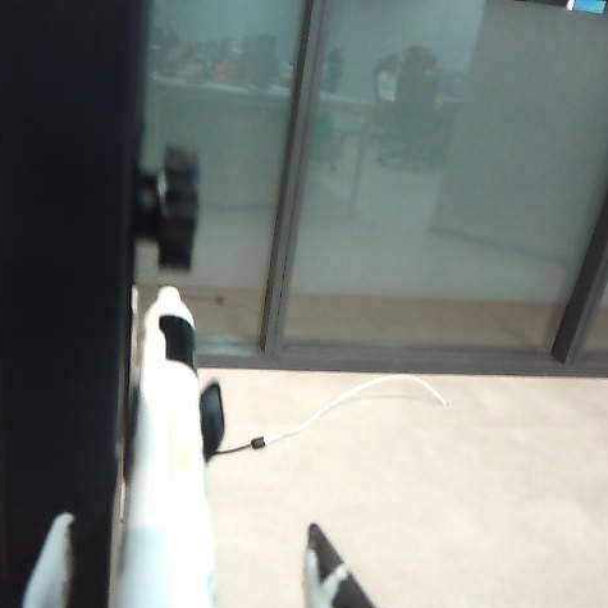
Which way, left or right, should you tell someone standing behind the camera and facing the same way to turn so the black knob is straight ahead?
left
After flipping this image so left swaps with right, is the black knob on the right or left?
right
